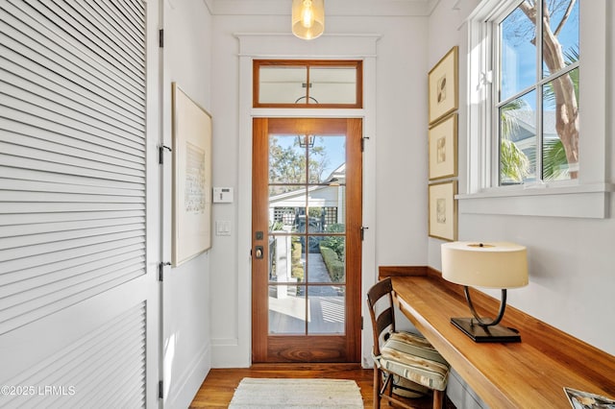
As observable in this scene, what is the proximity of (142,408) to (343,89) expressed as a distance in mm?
2408

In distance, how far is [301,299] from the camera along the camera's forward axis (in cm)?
244

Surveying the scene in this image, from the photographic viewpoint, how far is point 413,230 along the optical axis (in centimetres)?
243

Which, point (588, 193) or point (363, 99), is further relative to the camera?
point (363, 99)

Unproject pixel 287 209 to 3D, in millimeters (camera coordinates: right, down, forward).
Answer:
(-160, 43, 2441)

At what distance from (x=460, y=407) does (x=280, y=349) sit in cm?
130

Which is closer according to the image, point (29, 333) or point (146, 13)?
point (29, 333)

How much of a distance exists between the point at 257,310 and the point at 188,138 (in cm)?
141

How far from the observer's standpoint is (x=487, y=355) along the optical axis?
44.1 inches

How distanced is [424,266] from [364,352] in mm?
836

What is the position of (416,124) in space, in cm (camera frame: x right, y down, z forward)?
(88, -65, 242)

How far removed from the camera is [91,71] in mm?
1045

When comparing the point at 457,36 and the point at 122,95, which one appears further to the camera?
the point at 457,36

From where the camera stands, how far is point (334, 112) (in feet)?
7.86

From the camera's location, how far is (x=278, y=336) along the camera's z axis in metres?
2.42

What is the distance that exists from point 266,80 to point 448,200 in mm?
1682

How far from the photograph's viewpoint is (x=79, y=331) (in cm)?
98

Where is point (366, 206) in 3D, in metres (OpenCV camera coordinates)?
(0.47, 0.02, 2.41)

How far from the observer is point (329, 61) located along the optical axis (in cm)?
245

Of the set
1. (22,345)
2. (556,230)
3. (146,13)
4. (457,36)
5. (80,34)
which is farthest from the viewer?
(457,36)

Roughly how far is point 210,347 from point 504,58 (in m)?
2.79

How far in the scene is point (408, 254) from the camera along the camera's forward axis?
2424mm

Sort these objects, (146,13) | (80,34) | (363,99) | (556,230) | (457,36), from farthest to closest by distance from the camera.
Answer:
(363,99)
(457,36)
(146,13)
(556,230)
(80,34)
